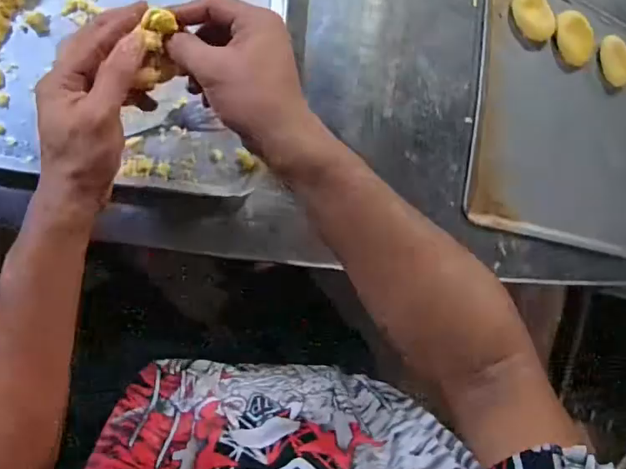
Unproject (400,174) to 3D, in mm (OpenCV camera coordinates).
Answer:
(94, -61, 539)

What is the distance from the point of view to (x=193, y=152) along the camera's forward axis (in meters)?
0.481

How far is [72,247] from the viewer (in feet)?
1.066

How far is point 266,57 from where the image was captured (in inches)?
13.12

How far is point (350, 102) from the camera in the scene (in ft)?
1.699

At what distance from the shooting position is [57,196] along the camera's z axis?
0.311 m

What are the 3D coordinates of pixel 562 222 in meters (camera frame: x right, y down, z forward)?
(0.322, -0.006, 0.599)

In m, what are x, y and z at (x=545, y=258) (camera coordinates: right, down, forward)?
(0.297, 0.037, 0.602)

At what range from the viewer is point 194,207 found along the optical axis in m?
0.484

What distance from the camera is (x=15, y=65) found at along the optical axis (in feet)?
1.361

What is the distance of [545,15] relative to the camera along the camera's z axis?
567 millimetres

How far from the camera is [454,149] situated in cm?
56.0
